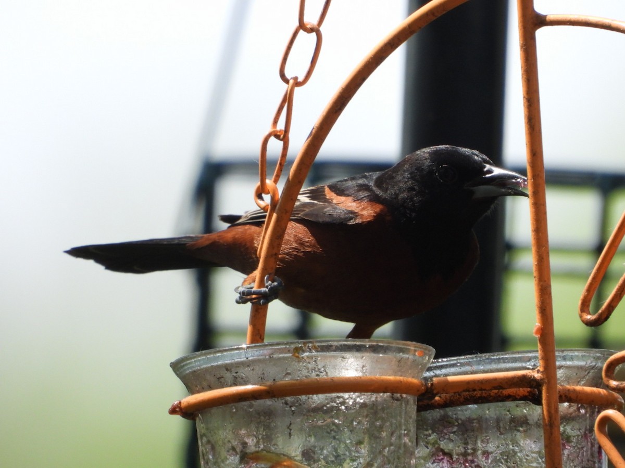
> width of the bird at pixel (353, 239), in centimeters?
5.5 centimeters
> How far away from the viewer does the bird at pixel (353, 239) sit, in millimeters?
393 millimeters
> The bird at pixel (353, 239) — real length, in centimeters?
16.0 centimeters
